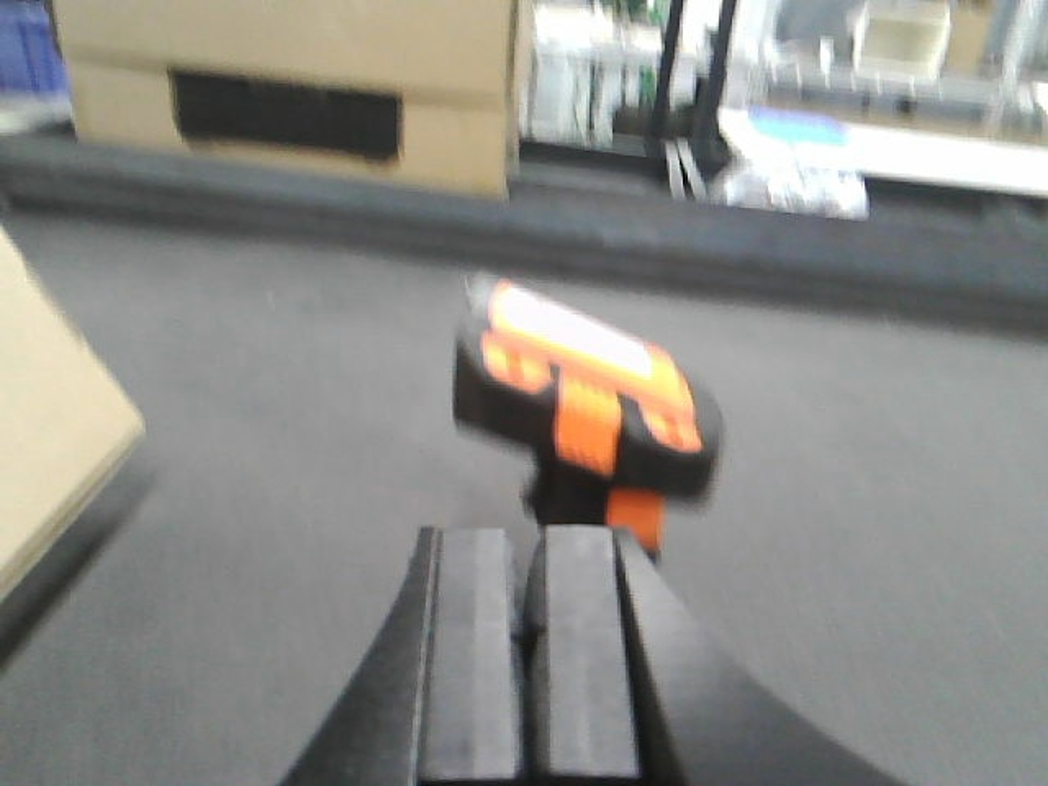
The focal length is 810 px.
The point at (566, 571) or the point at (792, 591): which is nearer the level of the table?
the point at (792, 591)

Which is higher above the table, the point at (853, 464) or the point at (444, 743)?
the point at (444, 743)

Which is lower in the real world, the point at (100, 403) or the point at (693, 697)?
the point at (100, 403)

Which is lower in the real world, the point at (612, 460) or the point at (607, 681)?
the point at (612, 460)

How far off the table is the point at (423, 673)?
21.9 centimeters

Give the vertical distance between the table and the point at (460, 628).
21.7 centimeters

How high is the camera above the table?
28.6 centimeters

